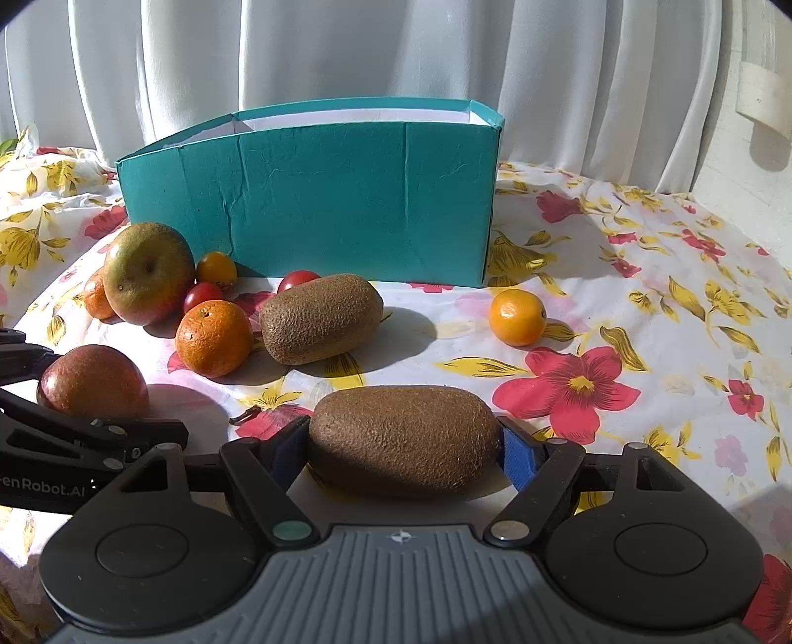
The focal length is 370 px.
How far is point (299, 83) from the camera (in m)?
0.391
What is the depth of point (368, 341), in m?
0.210
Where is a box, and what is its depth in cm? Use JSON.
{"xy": [317, 203], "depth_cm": 22.4}
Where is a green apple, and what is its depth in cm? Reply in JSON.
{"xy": [147, 271], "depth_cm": 19.3}
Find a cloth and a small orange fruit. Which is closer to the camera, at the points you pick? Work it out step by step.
Cloth: pixel (644, 307), depth ≈ 23.6 cm
Small orange fruit: pixel (518, 316), depth ≈ 19.3 cm
Comparison: 19.3 < 23.6
Closer to the camera: small orange fruit
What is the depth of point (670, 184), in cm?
47.9
